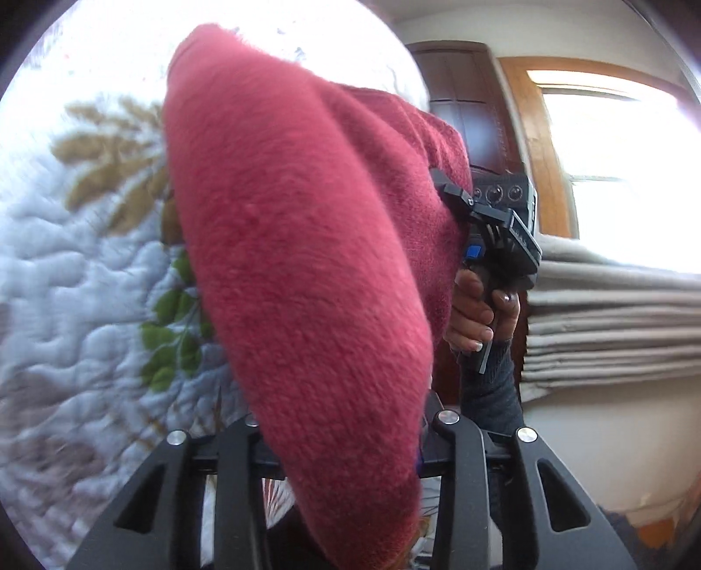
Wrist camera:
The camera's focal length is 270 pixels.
Is pixel (159, 419) in front of pixel (578, 233), as seen from the camera? Answer yes or no.

Yes.

How far away does pixel (490, 437) sit from the point where this was shot (centimeters)?

7.2 centimetres.

Checking: how far is pixel (190, 314) from my camera right now (centimeters)?

13.3 centimetres.

